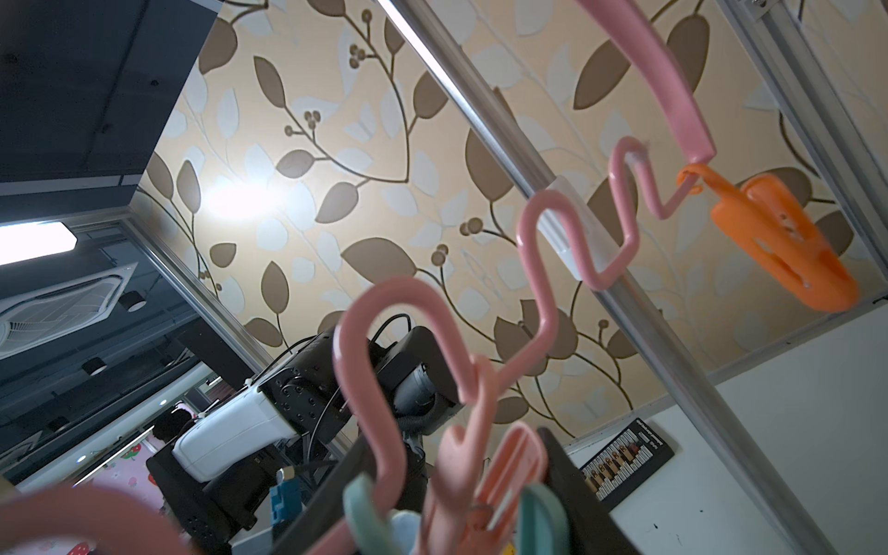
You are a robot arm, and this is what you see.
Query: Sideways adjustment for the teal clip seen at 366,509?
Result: 1.9 centimetres to the left
